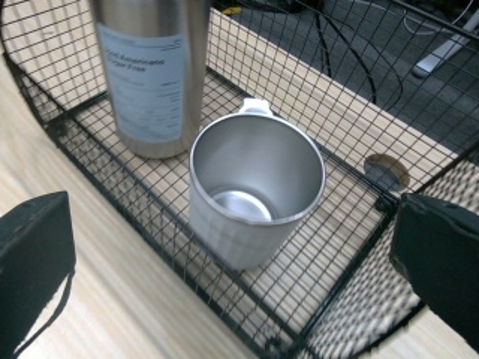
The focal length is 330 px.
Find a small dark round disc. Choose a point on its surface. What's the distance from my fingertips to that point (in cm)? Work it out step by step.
Where the fingertips would meet: at (227, 198), depth ≈ 11.2 cm
Small dark round disc: at (386, 171), depth ≈ 35.3 cm
Ahead = object depth − fingertip depth = 35.3 − 11.2 = 24.1 cm
Right of the fingertips ≈ 19.3 cm
Down from the fingertips ≈ -1.5 cm
Total distance = √(ahead² + right² + down²) = √(24.1² + 19.3² + (-1.5)²) = 30.9 cm
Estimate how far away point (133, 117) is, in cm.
27.8
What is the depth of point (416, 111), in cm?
130.9
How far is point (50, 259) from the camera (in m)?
0.074
